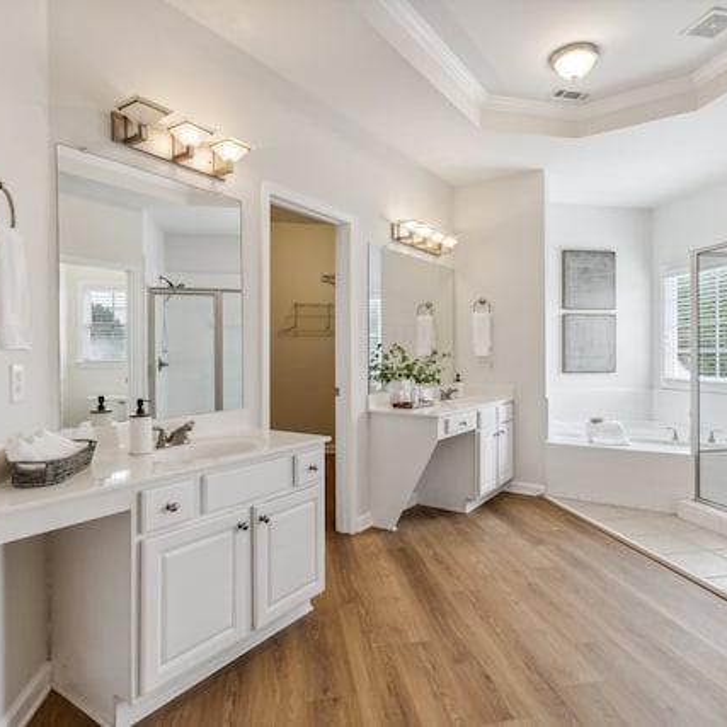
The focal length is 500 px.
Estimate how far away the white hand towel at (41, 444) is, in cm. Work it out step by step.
Edge pixels: (6, 445), (86, 445)
Real size ~ 24.8 cm
Size in the image = 86 - 6 = 80 px
Distance from the camera = focal length * real size / size in the image = 500 * 24.8 / 80 = 155.0 cm
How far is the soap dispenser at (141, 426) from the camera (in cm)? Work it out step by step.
Edge pixels: (141, 397), (141, 455)
Real size ~ 22.5 cm
Size in the image = 455 - 397 = 58 px
Distance from the camera = focal length * real size / size in the image = 500 * 22.5 / 58 = 194.0 cm
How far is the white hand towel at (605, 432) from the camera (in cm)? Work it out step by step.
Edge pixels: (586, 433), (626, 435)
Real size ~ 35.6 cm
Size in the image = sqrt((626 - 586)**2 + (435 - 433)**2) = 40 px
Distance from the camera = focal length * real size / size in the image = 500 * 35.6 / 40 = 445.0 cm
